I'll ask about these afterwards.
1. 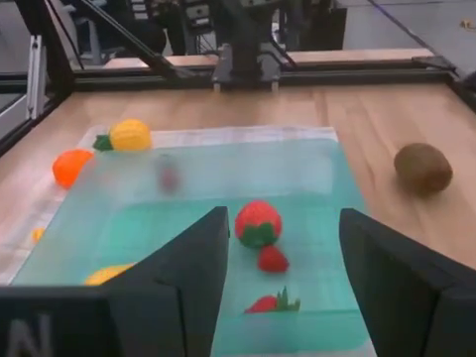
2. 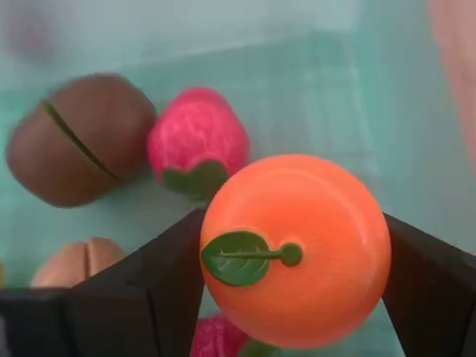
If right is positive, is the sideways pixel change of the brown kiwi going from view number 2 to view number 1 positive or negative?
positive

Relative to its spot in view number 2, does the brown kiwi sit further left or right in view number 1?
right

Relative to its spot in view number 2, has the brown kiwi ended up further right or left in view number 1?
right

